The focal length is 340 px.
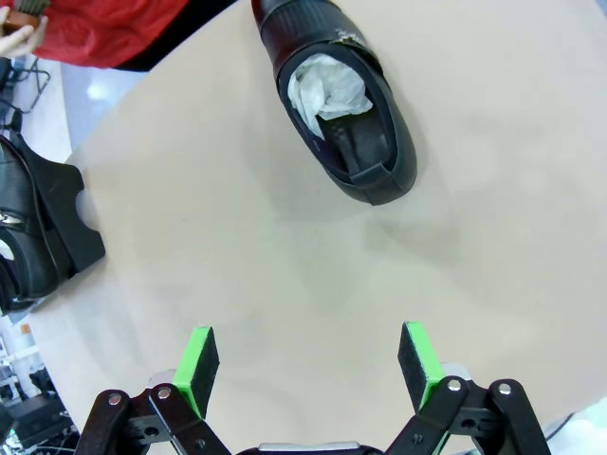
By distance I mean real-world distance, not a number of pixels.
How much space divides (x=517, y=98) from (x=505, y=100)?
1.3cm

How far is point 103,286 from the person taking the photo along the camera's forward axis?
0.491m

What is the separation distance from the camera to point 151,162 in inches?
16.50

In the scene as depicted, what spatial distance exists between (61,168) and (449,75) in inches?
21.51

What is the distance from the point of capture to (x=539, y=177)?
0.849ft

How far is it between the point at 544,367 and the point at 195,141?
0.463m

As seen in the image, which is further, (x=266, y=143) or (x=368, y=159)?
(x=266, y=143)

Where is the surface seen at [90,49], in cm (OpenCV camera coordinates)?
(-39.7, -34.5, 48.8)

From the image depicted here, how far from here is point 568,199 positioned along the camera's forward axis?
249 mm

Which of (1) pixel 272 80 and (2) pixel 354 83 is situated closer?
(2) pixel 354 83

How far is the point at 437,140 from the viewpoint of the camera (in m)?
0.291

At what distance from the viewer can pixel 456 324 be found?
0.303 meters

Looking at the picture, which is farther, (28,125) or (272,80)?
(28,125)

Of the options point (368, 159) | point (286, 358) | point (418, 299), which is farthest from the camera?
point (286, 358)

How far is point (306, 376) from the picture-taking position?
0.371 metres

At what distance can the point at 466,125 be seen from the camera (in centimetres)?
27.9

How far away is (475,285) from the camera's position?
293mm

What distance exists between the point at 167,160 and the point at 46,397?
2.990 meters

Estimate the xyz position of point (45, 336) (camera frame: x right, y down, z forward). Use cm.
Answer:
(-60.4, 23.8, 62.1)

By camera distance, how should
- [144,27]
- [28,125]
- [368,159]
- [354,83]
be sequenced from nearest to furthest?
[354,83] < [368,159] < [144,27] < [28,125]

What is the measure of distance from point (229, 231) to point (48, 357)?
2.184 feet

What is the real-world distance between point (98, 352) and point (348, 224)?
1.696ft

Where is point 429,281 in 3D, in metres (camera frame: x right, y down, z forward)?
(0.119, 0.044, 0.309)
